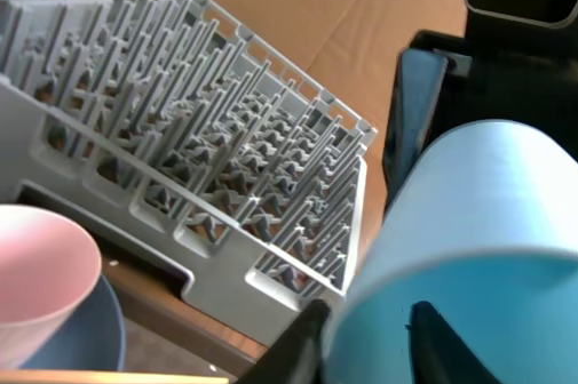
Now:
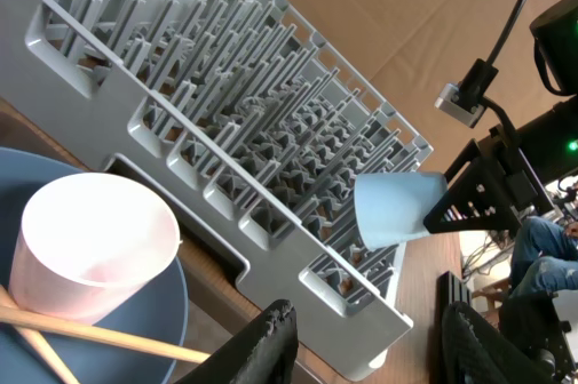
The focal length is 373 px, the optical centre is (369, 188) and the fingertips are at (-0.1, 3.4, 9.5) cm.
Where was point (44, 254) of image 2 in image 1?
out of view
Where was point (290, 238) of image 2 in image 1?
[230, 242]
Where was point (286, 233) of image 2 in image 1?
[227, 238]
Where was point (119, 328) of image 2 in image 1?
[49, 365]
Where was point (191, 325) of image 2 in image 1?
[134, 347]
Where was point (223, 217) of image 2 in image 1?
[156, 231]
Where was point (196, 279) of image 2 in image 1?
[135, 299]
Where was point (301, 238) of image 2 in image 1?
[242, 240]
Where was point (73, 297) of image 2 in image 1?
out of view
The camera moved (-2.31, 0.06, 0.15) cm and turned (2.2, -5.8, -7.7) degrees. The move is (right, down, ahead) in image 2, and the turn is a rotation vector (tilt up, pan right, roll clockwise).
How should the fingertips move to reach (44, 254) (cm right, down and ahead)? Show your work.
Same point in image 1: out of view, so can't triangulate
Estimated depth ≈ 18.1 cm
Right of the camera ≈ -16.0 cm
Down from the camera ≈ 3.2 cm
From the fingertips = (right, down, depth) - fingertips = (-16.0, 3.2, 18.1) - (-0.1, 3.4, 9.5) = (-15.9, -0.2, 8.6) cm
Between the fingers? no
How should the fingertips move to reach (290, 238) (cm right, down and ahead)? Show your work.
Same point in image 1: (230, 242)
Lens distortion: small
Corrected for the turn = (230, 242) rotated by (-2.2, 5.8, 7.7) degrees = (264, 239)
Shift in x = 264 - 290 = -26 px
Pixels from centre = 264 - 369 = -105 px
Depth = (focal length · move right - pixels from centre · move ahead) / shift = (373 · (-2.31) - (-105) · 0.15) / (-26) = (-861.63 - (-15.75)) / (-26) = -845.88 / (-26) = 32.5 cm
Right of the camera = (x - centre x) · depth / focal length = (290 - 369) · 32.5 / 373 = -6.9 cm
Down from the camera = (y - centre y) · depth / focal length = (238 - 188) · 32.5 / 373 = 4.4 cm
From the fingertips = (right, down, depth) - fingertips = (-6.9, 4.4, 32.5) - (-0.1, 3.4, 9.5) = (-6.8, 1.0, 23.0) cm
Between the fingers? no
